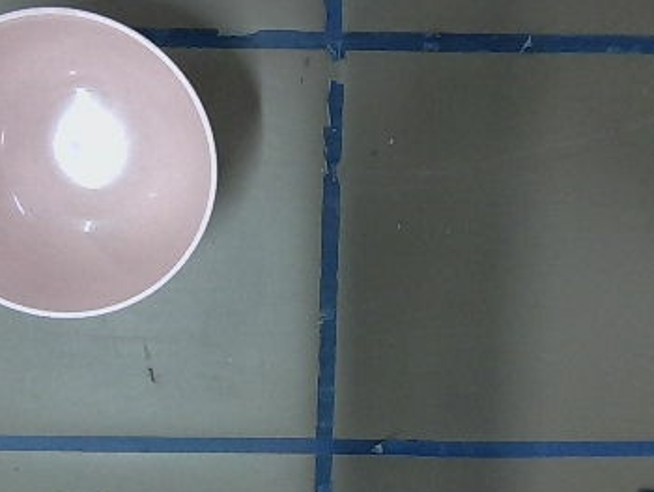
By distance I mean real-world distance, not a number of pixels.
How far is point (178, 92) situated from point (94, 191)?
92mm

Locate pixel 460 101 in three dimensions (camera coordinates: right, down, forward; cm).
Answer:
(7.3, -7.9, 47.5)

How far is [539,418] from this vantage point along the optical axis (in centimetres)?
52.3

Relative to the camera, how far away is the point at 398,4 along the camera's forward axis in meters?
0.461

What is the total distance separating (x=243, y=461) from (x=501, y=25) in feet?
0.960

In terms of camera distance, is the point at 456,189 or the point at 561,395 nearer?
the point at 456,189

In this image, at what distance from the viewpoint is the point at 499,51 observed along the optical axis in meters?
0.468

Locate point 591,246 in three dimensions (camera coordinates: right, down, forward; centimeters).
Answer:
(15.0, 0.0, 49.8)

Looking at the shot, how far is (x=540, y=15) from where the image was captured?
46.5 centimetres

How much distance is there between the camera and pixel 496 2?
1.517 ft

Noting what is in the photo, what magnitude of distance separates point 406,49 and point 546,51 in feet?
0.250

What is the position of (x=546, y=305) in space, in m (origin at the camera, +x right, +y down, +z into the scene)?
(0.127, 0.034, 0.506)

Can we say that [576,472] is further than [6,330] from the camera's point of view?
Yes

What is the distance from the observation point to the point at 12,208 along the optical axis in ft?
1.527

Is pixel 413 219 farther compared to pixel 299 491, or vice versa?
pixel 299 491

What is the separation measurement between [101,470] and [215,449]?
7.0cm

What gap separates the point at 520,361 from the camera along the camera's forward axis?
514 millimetres

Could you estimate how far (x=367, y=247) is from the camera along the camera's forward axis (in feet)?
1.620

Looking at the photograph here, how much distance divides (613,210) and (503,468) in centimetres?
16.8

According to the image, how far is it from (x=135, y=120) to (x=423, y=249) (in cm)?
17.6

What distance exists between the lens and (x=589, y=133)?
482mm
